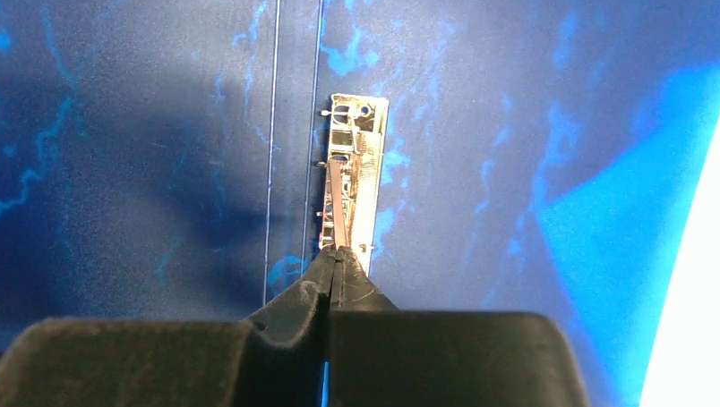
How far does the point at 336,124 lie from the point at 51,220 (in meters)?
0.132

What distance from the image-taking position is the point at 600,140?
0.752 ft

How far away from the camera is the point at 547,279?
24.4 centimetres

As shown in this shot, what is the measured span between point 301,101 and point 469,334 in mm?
164

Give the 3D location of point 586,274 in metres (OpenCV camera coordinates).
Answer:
(0.147, 0.046, 0.251)

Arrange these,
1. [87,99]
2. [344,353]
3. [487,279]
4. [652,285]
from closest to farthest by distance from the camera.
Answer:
1. [344,353]
2. [87,99]
3. [487,279]
4. [652,285]

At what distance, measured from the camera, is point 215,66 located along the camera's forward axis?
6.61 inches

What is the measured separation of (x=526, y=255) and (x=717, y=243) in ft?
0.523

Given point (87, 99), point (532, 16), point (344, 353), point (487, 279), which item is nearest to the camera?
point (344, 353)

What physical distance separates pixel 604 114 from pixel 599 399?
21.0cm

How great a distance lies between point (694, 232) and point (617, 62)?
140 millimetres

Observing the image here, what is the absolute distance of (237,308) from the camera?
7.73 inches

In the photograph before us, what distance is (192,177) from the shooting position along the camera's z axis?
0.176 m

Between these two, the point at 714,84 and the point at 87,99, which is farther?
the point at 714,84

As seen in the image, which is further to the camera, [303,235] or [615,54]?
[615,54]

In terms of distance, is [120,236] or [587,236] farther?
[587,236]

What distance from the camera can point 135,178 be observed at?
17.0 centimetres

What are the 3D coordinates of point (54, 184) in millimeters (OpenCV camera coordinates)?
(-131, -8, 163)

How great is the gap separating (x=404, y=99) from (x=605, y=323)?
0.213m

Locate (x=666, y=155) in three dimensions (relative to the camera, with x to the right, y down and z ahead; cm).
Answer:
(19.4, -3.1, 24.5)

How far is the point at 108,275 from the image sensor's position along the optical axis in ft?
0.580

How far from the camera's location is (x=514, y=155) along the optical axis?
217mm

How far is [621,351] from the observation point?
0.278 meters
